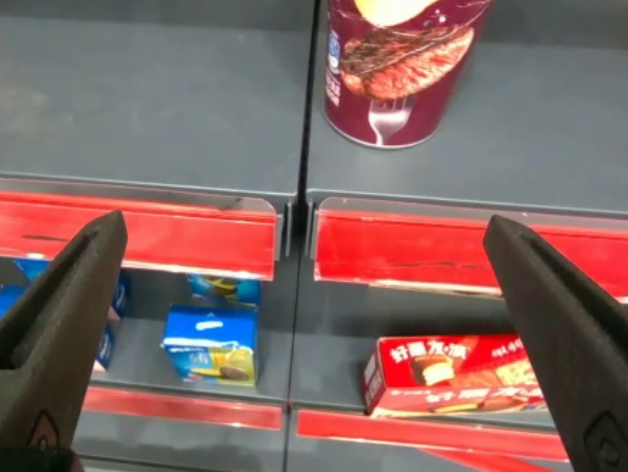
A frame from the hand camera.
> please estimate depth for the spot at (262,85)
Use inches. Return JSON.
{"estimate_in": 10.9}
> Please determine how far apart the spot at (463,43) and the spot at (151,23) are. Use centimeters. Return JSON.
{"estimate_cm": 20.7}
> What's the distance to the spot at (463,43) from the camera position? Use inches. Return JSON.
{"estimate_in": 8.1}
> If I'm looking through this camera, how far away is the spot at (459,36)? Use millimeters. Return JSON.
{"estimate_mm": 202}
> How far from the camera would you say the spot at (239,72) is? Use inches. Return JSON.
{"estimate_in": 11.1}
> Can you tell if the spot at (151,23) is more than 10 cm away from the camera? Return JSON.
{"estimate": true}
